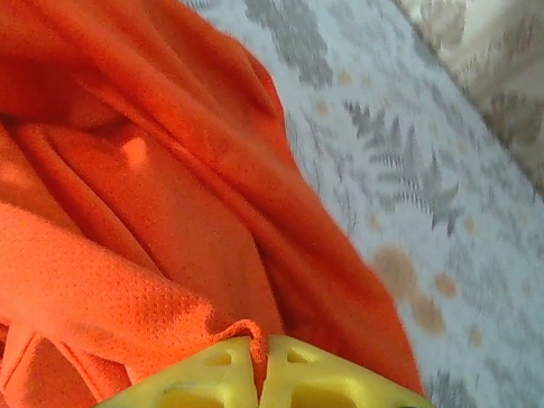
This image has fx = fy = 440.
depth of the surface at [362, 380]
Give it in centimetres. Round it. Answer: 7 cm
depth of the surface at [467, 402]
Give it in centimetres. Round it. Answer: 33 cm
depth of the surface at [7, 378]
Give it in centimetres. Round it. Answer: 16 cm
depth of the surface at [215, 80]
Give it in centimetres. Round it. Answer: 25 cm
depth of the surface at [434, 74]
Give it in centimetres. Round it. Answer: 51 cm
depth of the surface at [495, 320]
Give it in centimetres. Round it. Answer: 38 cm
